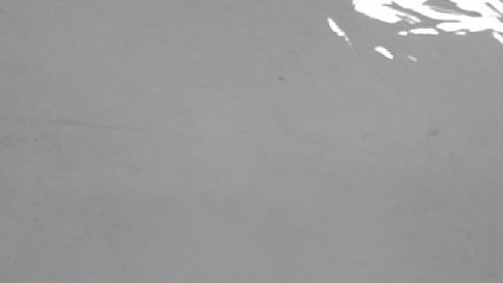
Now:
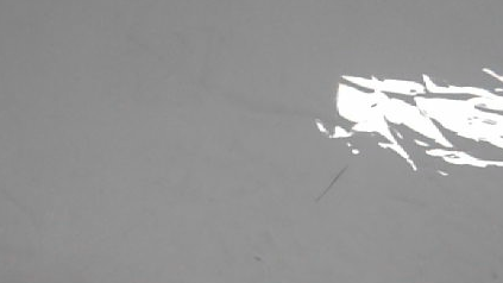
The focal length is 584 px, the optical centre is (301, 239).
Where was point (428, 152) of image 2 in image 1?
out of view
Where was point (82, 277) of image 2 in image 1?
[82, 96]
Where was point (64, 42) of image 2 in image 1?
out of view
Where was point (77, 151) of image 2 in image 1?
out of view
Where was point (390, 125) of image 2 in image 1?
out of view
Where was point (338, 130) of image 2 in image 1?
out of view
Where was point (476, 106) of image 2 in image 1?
out of view
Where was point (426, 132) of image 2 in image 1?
out of view
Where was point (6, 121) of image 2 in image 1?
out of view
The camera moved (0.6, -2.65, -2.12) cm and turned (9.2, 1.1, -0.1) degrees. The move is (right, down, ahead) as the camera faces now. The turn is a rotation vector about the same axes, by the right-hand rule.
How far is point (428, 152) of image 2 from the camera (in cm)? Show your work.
Same point in image 1: out of view, so can't triangulate
Depth ≈ 21.4 cm
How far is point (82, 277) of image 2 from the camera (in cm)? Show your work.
Same point in image 1: (82, 96)
Lens distortion: small
Corrected for the turn = (82, 96) rotated by (-9.2, -1.1, 0.1) degrees = (75, 191)
Disparity in y = 191 − 277 = -86 px
Pixels from centre = 191 − 239 = -48 px
Depth = (focal length × move down − pixels from centre × move ahead) ÷ disparity = (584 × (-2.65) − (-48) × (-2.12)) ÷ (-86) = (-1547.6 − 101.76) ÷ (-86) = -1649.36 ÷ (-86) = 19.2 cm
